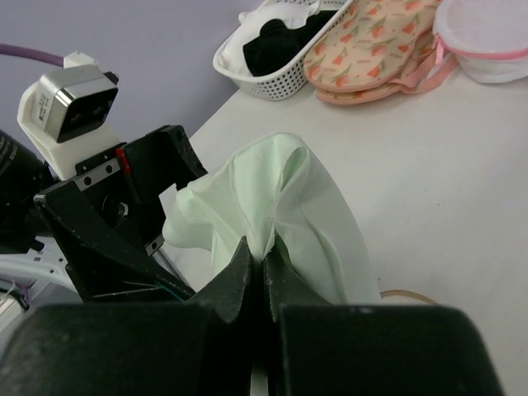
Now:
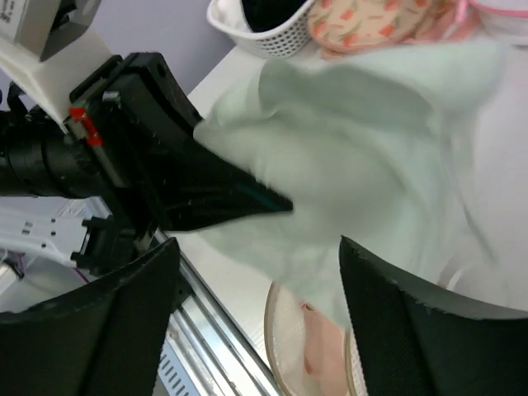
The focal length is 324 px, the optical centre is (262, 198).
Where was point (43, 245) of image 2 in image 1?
[51, 271]
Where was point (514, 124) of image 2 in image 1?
[496, 152]
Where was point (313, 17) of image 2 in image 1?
[308, 63]
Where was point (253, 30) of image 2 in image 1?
[254, 75]
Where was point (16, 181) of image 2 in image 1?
moved
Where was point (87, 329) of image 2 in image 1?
on the gripper
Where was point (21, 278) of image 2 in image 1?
[25, 310]
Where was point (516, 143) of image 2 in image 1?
[499, 169]
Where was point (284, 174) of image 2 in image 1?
moved
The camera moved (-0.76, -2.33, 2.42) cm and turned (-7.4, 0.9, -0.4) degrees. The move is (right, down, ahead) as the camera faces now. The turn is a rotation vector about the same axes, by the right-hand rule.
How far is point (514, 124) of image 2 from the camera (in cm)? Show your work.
In image 1: (496, 152)
Lens distortion: small
Without the rotation = (496, 152) rotated by (7.4, -0.9, 0.4) degrees = (495, 111)
Parallax in x = 495 − 514 = -19 px
Pixels from centre = 495 − 262 = 233 px
Depth = (focal length × move right − pixels from centre × move ahead) ÷ parallax = (324 × (-0.76) − 233 × 2.42) ÷ (-19) = (-246.24 − 563.86) ÷ (-19) = -810.1 ÷ (-19) = 42.6 cm
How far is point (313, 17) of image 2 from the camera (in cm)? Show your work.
In image 1: (308, 63)
Lens distortion: small
Without the rotation = (308, 63) rotated by (7.4, -0.9, 0.4) degrees = (307, 12)
Parallax in x = 307 − 313 = -6 px, too small to triangulate
Depth ≈ 54.6 cm
